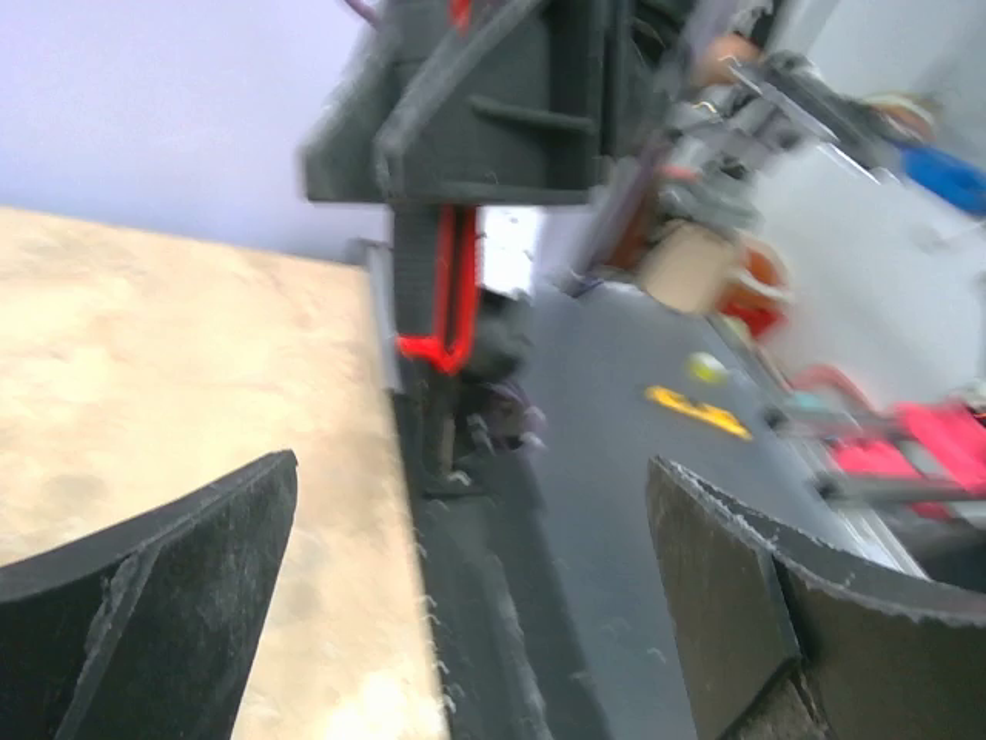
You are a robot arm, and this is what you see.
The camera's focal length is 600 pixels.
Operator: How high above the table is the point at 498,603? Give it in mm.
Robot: It's 0 millimetres up.
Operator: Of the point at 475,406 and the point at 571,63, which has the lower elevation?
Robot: It's the point at 475,406.
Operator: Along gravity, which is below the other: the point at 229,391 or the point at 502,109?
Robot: It's the point at 229,391.
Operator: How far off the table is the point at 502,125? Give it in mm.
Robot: It's 348 millimetres up.
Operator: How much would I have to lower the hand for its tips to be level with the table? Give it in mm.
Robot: I'd estimate 287 millimetres.
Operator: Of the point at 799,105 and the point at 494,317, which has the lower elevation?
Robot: It's the point at 494,317.
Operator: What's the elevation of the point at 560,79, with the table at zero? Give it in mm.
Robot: Its height is 360 millimetres.
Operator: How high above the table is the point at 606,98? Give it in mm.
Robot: It's 359 millimetres up.
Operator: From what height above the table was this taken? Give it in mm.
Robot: It's 396 millimetres up.
